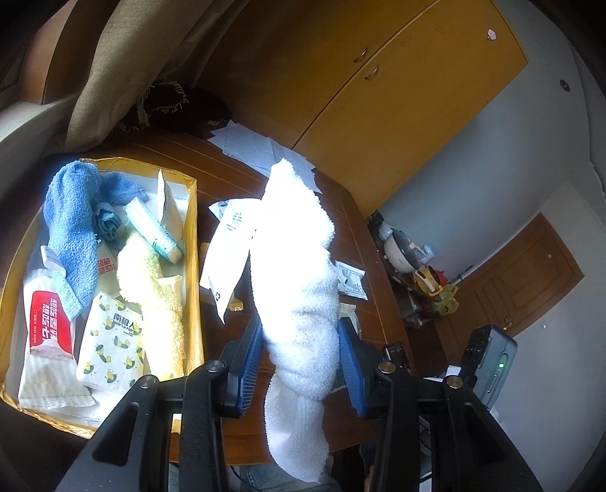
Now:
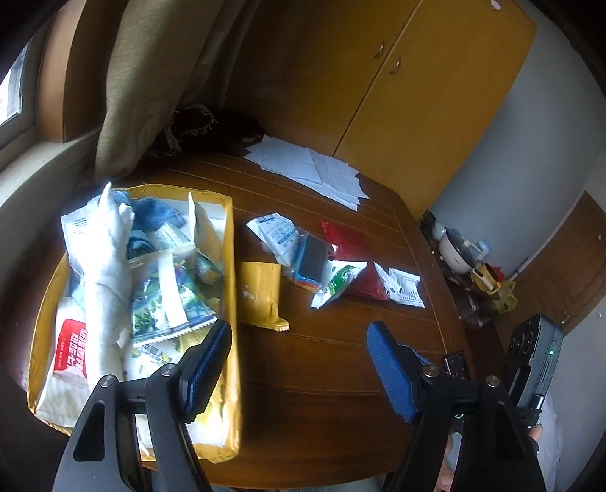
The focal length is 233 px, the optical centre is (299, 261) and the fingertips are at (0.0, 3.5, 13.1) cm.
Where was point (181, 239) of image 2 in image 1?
[149, 215]
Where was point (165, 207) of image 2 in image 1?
[130, 182]
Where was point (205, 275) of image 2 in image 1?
[170, 253]
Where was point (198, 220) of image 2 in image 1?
[166, 198]
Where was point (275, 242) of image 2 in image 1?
[234, 226]
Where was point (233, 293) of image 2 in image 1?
[196, 272]
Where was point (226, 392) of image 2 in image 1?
[189, 366]
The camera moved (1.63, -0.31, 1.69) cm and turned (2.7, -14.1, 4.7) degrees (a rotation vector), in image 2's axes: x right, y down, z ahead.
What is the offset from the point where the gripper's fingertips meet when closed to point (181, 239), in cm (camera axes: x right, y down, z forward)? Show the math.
Same point in image 1: (149, 215)
Lens distortion: too large to triangulate
Depth by eye ≈ 20.5 cm
Right of the camera ≈ -11.5 cm
Down from the camera ≈ -2.1 cm
From the fingertips = (right, down, depth) − fingertips = (-11.5, -2.1, 20.5) − (0.0, 3.5, 13.1) = (-11.5, -5.6, 7.4) cm
Would closing now pinch that exact spot? no
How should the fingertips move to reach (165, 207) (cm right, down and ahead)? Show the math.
Same point in image 1: (130, 182)
Lens distortion: too large to triangulate
Depth by eye ≈ 27.2 cm
Right of the camera ≈ -18.1 cm
Down from the camera ≈ -7.3 cm
From the fingertips = (right, down, depth) − fingertips = (-18.1, -7.3, 27.2) − (0.0, 3.5, 13.1) = (-18.1, -10.8, 14.1) cm
Would closing now pinch that exact spot? no
